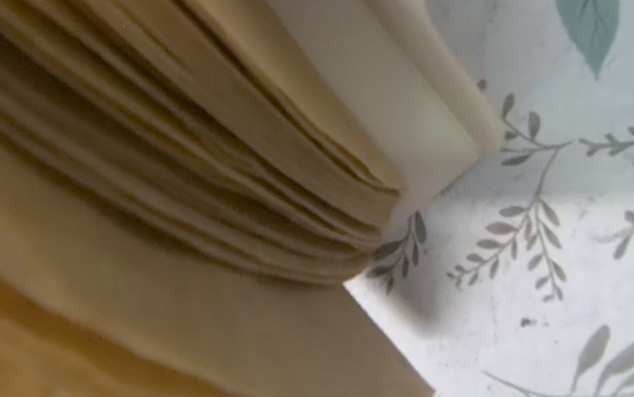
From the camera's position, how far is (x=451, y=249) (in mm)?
137

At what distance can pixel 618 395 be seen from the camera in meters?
0.14

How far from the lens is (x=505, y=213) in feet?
0.43

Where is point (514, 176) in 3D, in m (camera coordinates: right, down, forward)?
(0.048, -0.005, 0.129)

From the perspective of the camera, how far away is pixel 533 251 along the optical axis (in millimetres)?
132

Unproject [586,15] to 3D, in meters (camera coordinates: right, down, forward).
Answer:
(0.062, -0.039, 0.117)

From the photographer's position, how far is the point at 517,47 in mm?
122

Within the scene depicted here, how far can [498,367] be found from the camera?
0.463ft

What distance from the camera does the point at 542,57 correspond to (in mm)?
121

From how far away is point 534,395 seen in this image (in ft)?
0.46

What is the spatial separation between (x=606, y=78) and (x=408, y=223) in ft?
0.19

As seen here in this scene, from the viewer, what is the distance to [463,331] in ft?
0.46

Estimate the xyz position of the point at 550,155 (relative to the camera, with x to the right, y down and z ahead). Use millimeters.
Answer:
(56, -10, 126)
